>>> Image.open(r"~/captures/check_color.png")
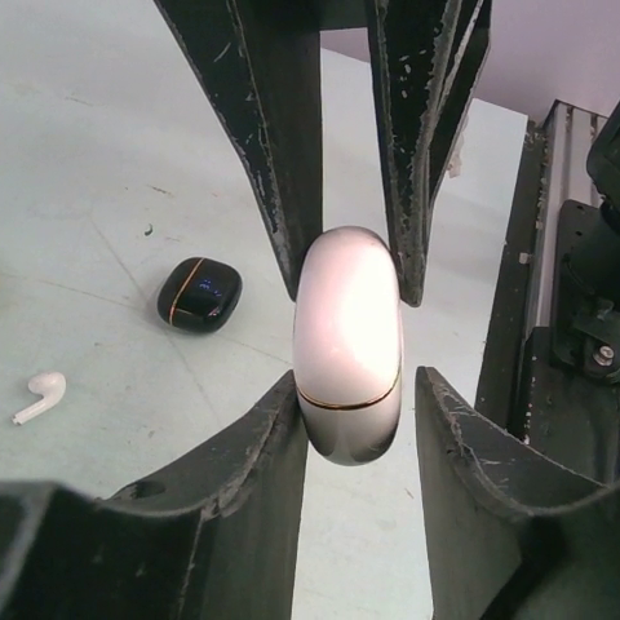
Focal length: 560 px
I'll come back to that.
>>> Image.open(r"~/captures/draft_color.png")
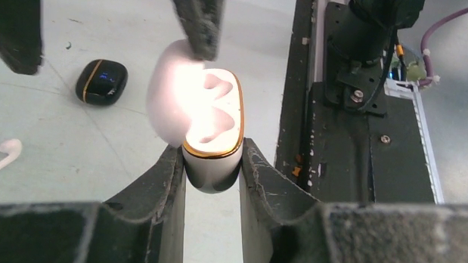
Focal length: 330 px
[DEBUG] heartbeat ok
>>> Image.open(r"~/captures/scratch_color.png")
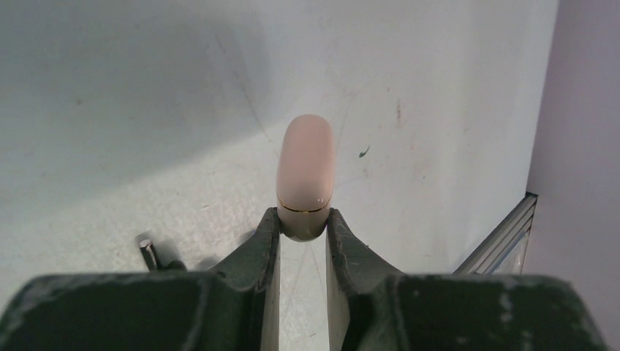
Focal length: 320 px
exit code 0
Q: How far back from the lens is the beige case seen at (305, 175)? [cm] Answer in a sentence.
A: Along the camera's viewing axis, the beige case seen at (305, 175) is 11.5 centimetres out.
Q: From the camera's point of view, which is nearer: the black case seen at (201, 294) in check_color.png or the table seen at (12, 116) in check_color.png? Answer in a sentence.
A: Weighing the black case seen at (201, 294) in check_color.png against the table seen at (12, 116) in check_color.png for camera distance, the nearer is the black case.
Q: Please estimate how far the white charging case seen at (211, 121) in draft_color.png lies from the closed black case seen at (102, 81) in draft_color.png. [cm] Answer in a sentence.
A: The actual distance between the white charging case seen at (211, 121) in draft_color.png and the closed black case seen at (102, 81) in draft_color.png is close to 23.5 centimetres.
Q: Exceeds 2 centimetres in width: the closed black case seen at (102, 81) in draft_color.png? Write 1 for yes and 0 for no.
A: 1
